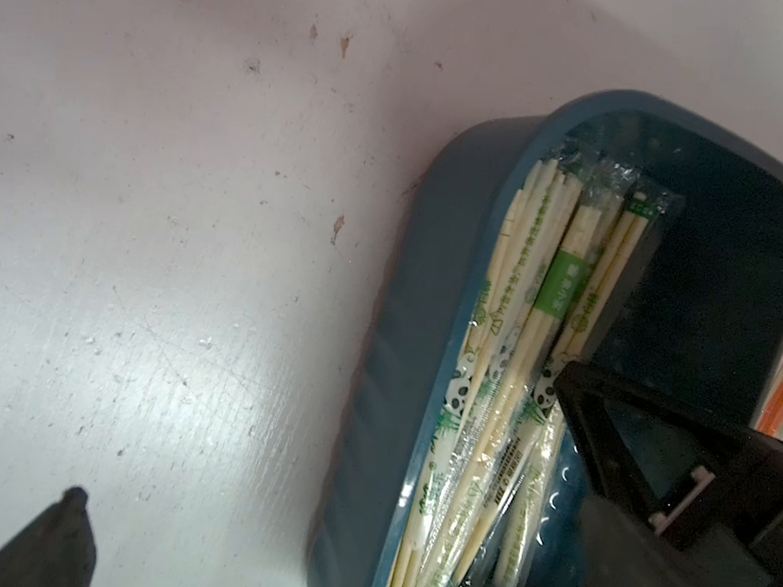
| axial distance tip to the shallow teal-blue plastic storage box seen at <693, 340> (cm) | 13 |
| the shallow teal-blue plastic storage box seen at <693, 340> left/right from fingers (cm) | 17 right |
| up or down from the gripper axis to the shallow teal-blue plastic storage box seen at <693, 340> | down |
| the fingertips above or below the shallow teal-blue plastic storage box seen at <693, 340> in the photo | below |
